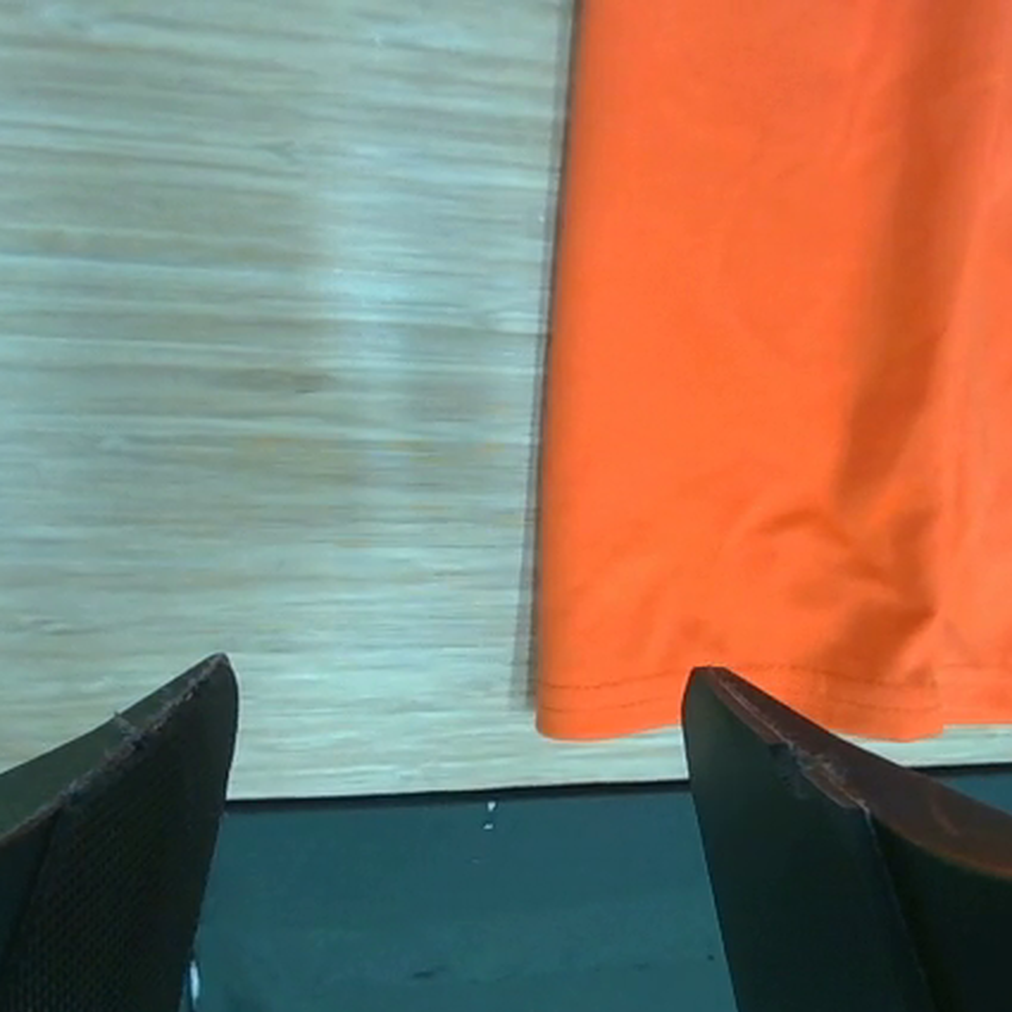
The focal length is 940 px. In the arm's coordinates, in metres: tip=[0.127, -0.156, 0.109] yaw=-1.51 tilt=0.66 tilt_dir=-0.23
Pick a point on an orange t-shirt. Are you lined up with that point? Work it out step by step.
Orange t-shirt: pixel (901, 327)
Going straight down, the gripper lands at: (387, 551)
Gap right in the image ~ 0.135 m
Gap up in the image ~ 0.057 m
Image right, in the arm's axes = (cos(yaw), sin(yaw)) = (cos(-1.51), sin(-1.51)) = (0.061, -0.998)
Image up, in the arm's axes = (-sin(yaw), cos(yaw)) = (0.998, 0.061)
Move = gap right * image right + gap up * image up = 0.135 * (0.061, -0.998) + 0.057 * (0.998, 0.061) = (0.065, -0.131) m
New position = tip + move = (0.127, -0.156) + (0.065, -0.131) = (0.192, -0.287) m
Distance to move = sqrt(0.065**2 + (-0.131)**2) = 0.146 m
Lined up (within 0.02 m)? 0.146 >= 0.02, so no
